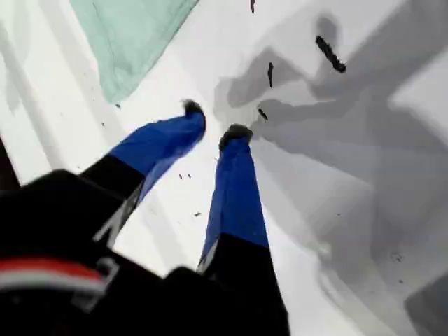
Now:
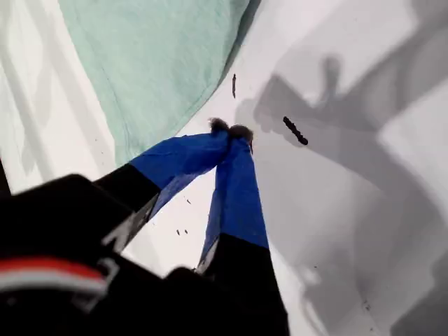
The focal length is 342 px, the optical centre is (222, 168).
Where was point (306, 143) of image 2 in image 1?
[343, 69]
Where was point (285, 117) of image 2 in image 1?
[318, 38]
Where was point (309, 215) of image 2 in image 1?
[342, 162]
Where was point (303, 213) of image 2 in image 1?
[334, 159]
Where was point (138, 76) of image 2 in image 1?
out of view
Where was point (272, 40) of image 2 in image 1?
out of view
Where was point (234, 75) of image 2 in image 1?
out of view
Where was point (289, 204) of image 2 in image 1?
[317, 148]
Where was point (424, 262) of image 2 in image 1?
out of view
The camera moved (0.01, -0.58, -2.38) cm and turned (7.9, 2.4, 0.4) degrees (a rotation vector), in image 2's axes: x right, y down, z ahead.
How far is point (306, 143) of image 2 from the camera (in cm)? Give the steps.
Match in image 1: (343, 69)
Lens distortion: small
Corrected for the turn = (343, 69) rotated by (-7.9, -2.4, -0.4) degrees = (323, 119)
Parallax in y = 119 − 143 = -24 px
Pixels from centre = 119 − 168 = -49 px
Depth = (focal length × move down − pixels from centre × move ahead) / parallax = (342 × (-0.58) − (-49) × (-2.38)) / (-24) = (-198.36 − 116.62) / (-24) = -314.98 / (-24) = 13.1 cm
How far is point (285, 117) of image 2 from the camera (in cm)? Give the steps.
Match in image 1: (318, 38)
Lens distortion: small
Corrected for the turn = (318, 38) rotated by (-7.9, -2.4, -0.4) degrees = (298, 90)
Parallax in y = 90 − 117 = -27 px
Pixels from centre = 90 − 168 = -78 px
Depth = (focal length × move down − pixels from centre × move ahead) / parallax = (342 × (-0.58) − (-78) × (-2.38)) / (-27) = (-198.36 − 185.64) / (-27) = -384 / (-27) = 14.2 cm
